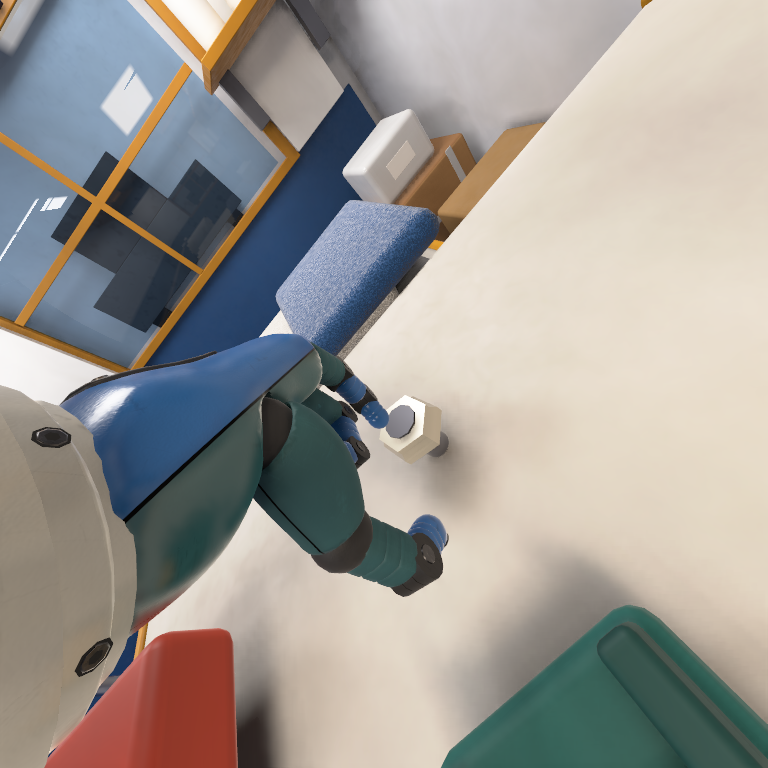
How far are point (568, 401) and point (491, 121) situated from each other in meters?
1.796

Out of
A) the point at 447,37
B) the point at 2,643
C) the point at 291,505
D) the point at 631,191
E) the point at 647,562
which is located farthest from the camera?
the point at 447,37

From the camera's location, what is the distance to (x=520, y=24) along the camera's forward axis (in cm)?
102.8

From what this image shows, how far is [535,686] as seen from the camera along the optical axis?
0.418ft

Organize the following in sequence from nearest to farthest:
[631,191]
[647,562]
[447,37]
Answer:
[647,562], [631,191], [447,37]

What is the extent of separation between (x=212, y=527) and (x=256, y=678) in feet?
1.112

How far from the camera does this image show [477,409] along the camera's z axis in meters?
0.260

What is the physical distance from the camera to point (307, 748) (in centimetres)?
22.3

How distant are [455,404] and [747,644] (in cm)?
19.6

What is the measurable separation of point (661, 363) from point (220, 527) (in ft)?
0.817

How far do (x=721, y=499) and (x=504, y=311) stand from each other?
0.641 feet

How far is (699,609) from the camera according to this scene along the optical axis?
5.50 inches

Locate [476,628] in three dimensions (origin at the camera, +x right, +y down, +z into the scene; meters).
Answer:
(0.058, 0.153, 0.190)

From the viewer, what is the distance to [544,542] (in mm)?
188

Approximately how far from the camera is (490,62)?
121.1cm

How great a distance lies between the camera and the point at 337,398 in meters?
0.402

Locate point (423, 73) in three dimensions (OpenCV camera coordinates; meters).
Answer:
(0.195, -1.534, 1.501)

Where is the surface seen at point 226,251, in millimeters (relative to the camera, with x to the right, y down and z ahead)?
(-1025, -862, 1977)

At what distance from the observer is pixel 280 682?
26.2 cm

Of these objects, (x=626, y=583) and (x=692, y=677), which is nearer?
(x=692, y=677)

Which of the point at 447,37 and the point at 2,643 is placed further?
the point at 447,37

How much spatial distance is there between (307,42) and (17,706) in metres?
2.491

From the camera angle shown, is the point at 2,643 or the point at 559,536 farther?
the point at 559,536
